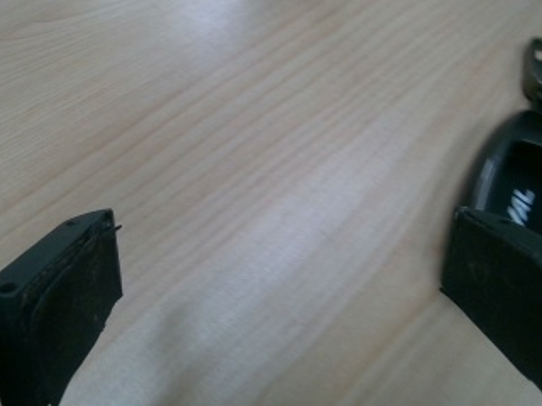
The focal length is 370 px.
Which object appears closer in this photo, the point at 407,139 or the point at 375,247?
the point at 375,247

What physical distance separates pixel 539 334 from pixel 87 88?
197 millimetres

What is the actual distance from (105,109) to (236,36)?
81 millimetres

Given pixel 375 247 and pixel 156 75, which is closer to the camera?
pixel 375 247

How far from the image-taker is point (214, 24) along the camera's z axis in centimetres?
20.5

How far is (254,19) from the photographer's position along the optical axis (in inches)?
8.18

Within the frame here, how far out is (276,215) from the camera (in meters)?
0.150

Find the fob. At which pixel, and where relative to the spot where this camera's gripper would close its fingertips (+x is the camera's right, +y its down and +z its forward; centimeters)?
(536, 173), offset (10.0, -1.9, 3.3)

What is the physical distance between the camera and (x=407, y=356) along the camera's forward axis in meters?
0.127

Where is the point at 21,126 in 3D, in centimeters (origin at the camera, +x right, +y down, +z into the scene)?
(-12.0, -3.7, 16.7)

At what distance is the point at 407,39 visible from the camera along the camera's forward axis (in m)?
0.204

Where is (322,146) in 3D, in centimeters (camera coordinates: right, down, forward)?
(2.3, -2.5, 16.8)

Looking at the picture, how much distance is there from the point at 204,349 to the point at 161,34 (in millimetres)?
167

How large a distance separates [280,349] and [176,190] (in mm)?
76

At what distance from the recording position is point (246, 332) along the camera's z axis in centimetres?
12.8

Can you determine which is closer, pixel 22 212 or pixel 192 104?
pixel 22 212

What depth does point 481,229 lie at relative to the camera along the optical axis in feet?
0.280

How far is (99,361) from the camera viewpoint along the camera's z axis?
12.1 cm
